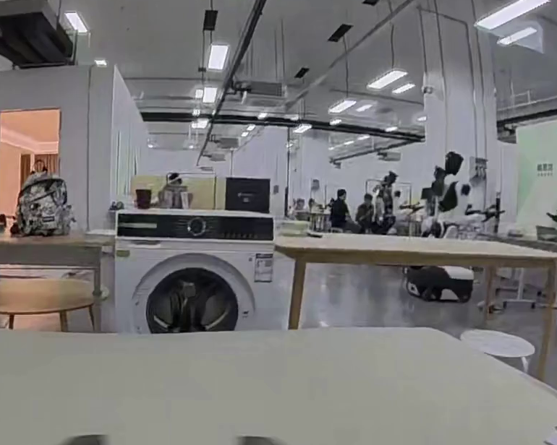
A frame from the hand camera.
Between the point at (228, 135) and the point at (281, 437), the one that comes first in depth is the point at (281, 437).
The depth offset of the point at (176, 148) relative to the point at (466, 71) is 5.8 ft.
Seen from the camera, of the point at (487, 155) and the point at (99, 267) the further one is the point at (487, 155).
The point at (147, 342) is at a depth of 2.8 ft.
